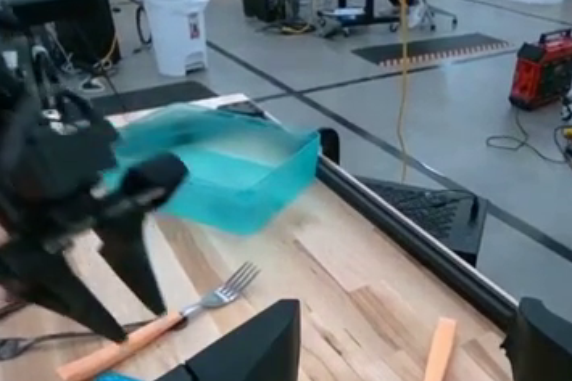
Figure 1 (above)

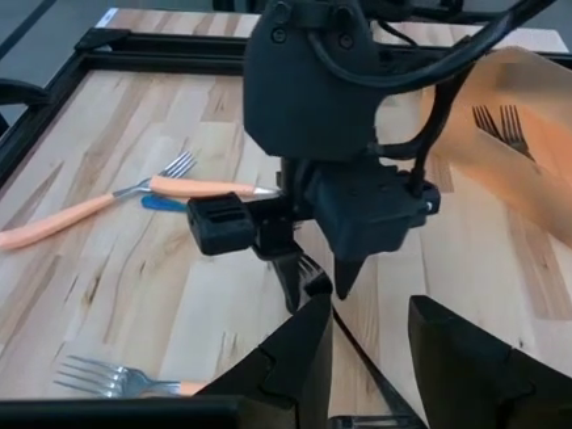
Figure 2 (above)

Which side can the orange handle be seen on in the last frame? left
